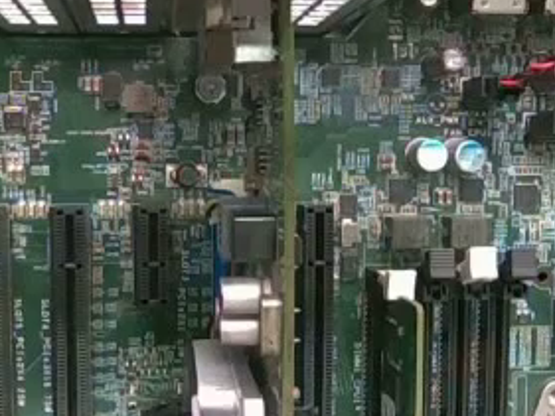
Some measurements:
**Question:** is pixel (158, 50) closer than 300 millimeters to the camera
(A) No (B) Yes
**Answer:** B

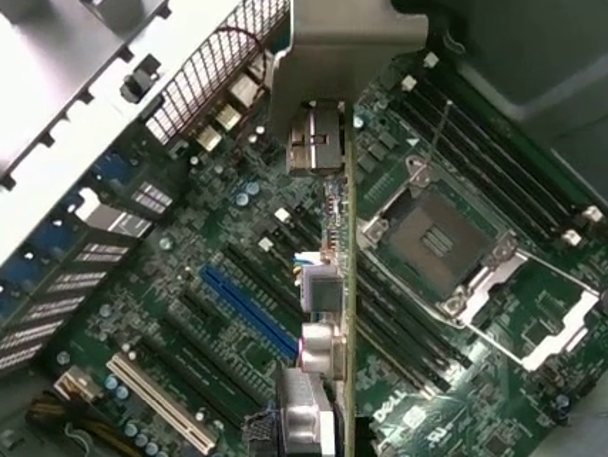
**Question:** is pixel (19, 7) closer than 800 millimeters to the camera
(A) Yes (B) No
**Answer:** A

